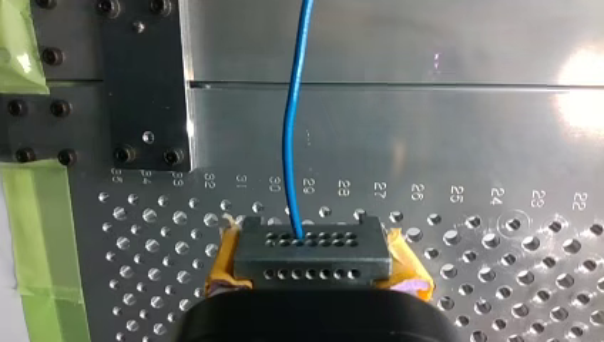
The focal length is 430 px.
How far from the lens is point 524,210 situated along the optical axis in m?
0.225

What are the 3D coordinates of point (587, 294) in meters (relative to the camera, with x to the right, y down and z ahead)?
(0.152, 0.060, 0.230)

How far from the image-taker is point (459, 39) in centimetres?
21.0

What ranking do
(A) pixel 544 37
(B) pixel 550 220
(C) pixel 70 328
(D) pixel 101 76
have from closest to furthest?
(A) pixel 544 37 < (B) pixel 550 220 < (D) pixel 101 76 < (C) pixel 70 328

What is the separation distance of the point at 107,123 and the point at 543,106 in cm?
23.8

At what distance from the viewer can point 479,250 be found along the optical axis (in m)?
0.235

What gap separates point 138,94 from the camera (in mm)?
245

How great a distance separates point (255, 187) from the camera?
250mm

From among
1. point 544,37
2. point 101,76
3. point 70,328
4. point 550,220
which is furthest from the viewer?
point 70,328

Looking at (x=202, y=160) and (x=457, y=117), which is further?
(x=202, y=160)

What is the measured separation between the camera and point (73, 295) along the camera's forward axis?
0.967ft

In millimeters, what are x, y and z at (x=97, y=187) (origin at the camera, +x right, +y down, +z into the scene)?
(-129, 3, 269)

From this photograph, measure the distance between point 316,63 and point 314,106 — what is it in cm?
2.2

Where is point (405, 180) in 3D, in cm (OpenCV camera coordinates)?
(5.5, -0.2, 23.3)

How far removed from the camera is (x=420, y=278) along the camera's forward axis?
0.111 metres

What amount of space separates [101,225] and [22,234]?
0.062m

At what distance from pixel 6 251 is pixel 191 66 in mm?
191

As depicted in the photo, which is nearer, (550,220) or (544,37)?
(544,37)

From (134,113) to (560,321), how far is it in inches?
10.47

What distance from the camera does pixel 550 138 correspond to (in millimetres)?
214

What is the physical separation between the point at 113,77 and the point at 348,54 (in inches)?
5.27

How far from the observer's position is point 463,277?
0.790ft

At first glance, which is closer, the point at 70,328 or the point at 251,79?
the point at 251,79
